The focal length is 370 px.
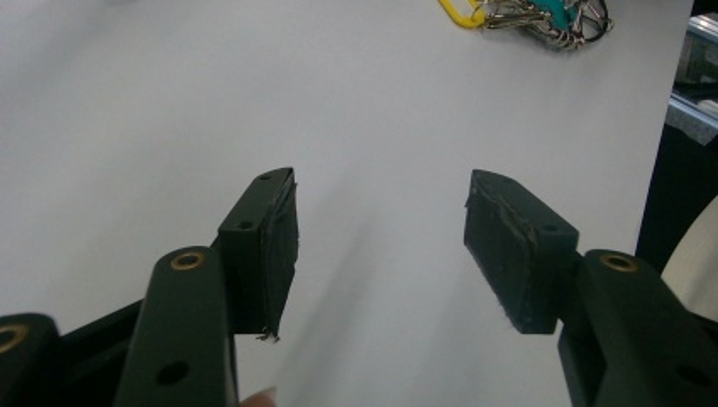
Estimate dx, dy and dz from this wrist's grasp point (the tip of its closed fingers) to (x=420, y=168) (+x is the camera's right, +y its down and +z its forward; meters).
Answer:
(0.027, -0.013, 0.082)

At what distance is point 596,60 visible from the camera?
0.238 metres

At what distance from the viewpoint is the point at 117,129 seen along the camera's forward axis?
0.176 metres

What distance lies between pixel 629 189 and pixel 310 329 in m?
0.187

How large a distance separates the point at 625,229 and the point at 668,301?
15.6cm

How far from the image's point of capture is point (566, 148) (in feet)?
0.679

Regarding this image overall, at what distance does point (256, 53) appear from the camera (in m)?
0.205

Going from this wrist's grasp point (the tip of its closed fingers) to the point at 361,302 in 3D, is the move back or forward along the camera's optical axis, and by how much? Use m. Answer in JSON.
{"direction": "forward", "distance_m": 0.053}

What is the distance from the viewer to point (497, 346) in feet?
0.527

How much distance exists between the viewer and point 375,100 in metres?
0.202

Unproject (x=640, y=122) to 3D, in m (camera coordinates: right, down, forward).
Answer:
(0.172, -0.049, 0.222)

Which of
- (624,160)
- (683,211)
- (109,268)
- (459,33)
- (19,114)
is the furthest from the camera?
(683,211)

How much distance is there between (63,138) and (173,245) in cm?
7.7

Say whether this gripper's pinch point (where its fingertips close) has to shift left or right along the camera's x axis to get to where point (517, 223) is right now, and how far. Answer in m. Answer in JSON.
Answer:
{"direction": "right", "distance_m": 0.031}

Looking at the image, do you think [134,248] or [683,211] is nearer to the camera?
[134,248]

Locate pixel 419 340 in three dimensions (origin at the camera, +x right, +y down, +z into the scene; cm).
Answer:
(2.6, 5.8, 15.8)

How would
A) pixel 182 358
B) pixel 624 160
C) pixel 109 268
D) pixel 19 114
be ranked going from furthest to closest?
1. pixel 624 160
2. pixel 19 114
3. pixel 109 268
4. pixel 182 358

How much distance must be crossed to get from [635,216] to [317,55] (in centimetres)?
19.6

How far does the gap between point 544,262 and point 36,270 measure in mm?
186

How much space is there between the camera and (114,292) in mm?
149

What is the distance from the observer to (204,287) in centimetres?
6.7

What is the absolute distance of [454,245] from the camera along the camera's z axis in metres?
0.177

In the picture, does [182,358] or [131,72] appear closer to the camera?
[182,358]

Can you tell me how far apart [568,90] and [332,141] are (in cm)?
15.1

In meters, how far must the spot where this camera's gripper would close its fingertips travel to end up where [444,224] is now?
0.082

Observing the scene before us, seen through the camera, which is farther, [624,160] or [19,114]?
[624,160]

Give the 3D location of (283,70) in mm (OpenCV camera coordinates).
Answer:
(-42, -74, 202)
